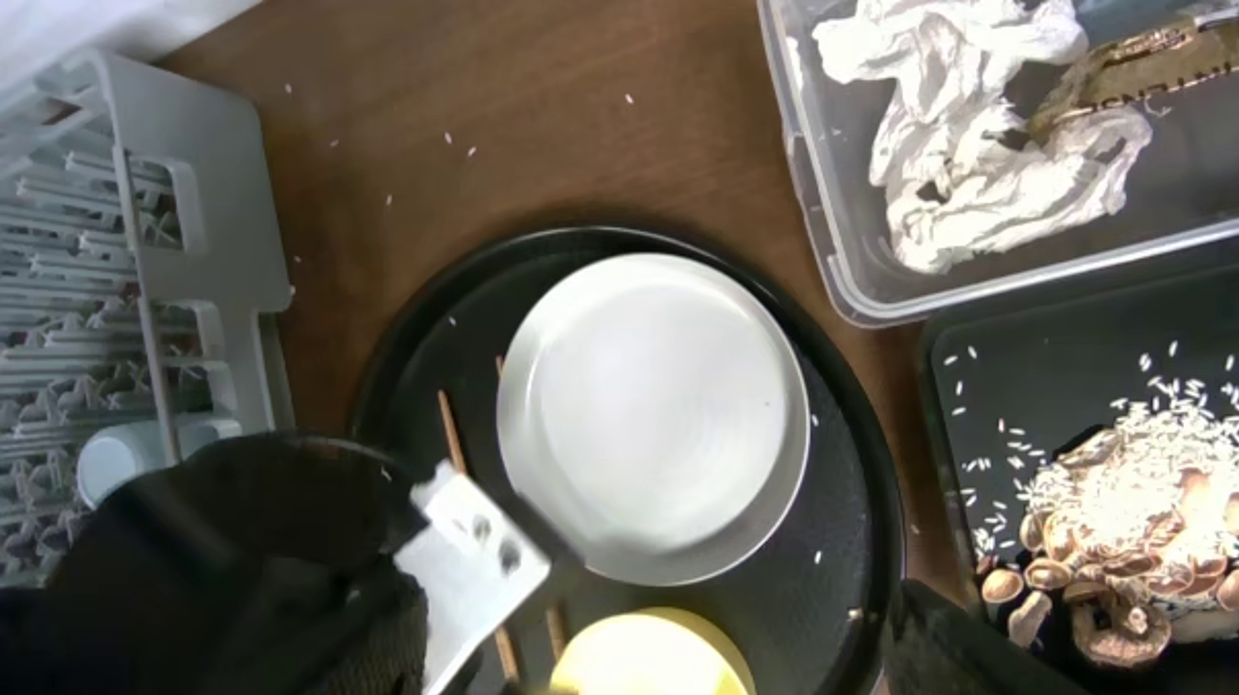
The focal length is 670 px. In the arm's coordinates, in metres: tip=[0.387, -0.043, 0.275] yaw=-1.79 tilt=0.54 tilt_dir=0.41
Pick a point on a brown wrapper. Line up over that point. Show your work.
Brown wrapper: pixel (1227, 33)
Going straight down, the gripper lands at: (824, 431)
Offset right in the image ≈ 0.165 m
Offset up in the image ≈ 0.175 m
Image right, in the arm's axes = (cos(yaw), sin(yaw)) = (cos(-1.79), sin(-1.79)) = (-0.217, -0.976)
Image up, in the arm's axes = (-sin(yaw), cos(yaw)) = (0.976, -0.217)
Move = offset right · image right + offset up · image up = 0.165 · (-0.217, -0.976) + 0.175 · (0.976, -0.217) = (0.135, -0.199) m
Target = tip + move = (0.387, -0.043) + (0.135, -0.199) = (0.522, -0.242) m
Length of the move = √(0.135² + (-0.199)²) = 0.240 m
Lined up to begin with (within 0.02 m)? 0.240 ≥ 0.02, so no
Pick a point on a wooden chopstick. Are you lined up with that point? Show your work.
Wooden chopstick: pixel (444, 406)
Going straight down, the gripper lands at: (824, 431)
Offset right in the image ≈ -0.242 m
Offset up in the image ≈ 0.007 m
Image right, in the arm's axes = (cos(yaw), sin(yaw)) = (cos(-1.79), sin(-1.79)) = (-0.217, -0.976)
Image up, in the arm's axes = (-sin(yaw), cos(yaw)) = (0.976, -0.217)
Move = offset right · image right + offset up · image up = -0.242 · (-0.217, -0.976) + 0.007 · (0.976, -0.217) = (0.059, 0.235) m
Target = tip + move = (0.387, -0.043) + (0.059, 0.235) = (0.446, 0.192) m
Length of the move = √(0.059² + 0.235²) = 0.242 m
Lined up (within 0.02 m)? 0.242 ≥ 0.02, so no
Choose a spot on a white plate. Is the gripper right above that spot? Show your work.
White plate: pixel (653, 427)
Going straight down, the gripper lands at: (824, 431)
Offset right in the image ≈ -0.097 m
Offset up in the image ≈ -0.001 m
Image right, in the arm's axes = (cos(yaw), sin(yaw)) = (cos(-1.79), sin(-1.79)) = (-0.217, -0.976)
Image up, in the arm's axes = (-sin(yaw), cos(yaw)) = (0.976, -0.217)
Move = offset right · image right + offset up · image up = -0.097 · (-0.217, -0.976) + (-0.001) · (0.976, -0.217) = (0.020, 0.095) m
Target = tip + move = (0.387, -0.043) + (0.020, 0.095) = (0.407, 0.052) m
Length of the move = √(0.020² + 0.095²) = 0.097 m
Lined up (within 0.02 m)? 0.097 ≥ 0.02, so no
